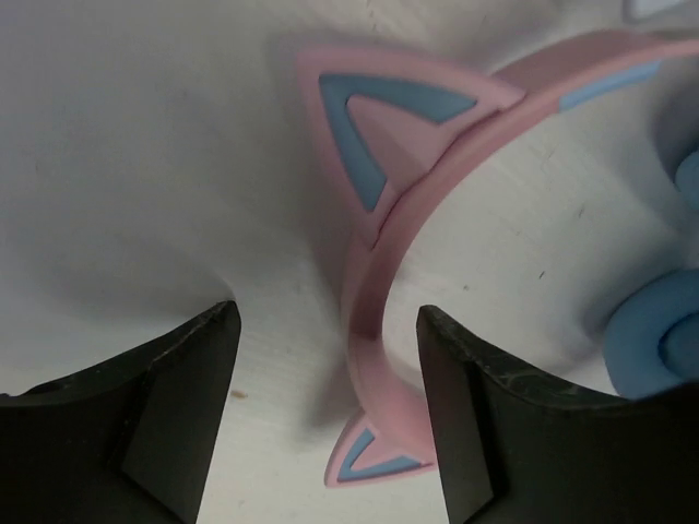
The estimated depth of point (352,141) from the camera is 11.0 centimetres.
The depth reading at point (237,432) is 18.8 centimetres.
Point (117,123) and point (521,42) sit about 11.5 centimetres from each other.
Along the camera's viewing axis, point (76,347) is 14.6 centimetres out.
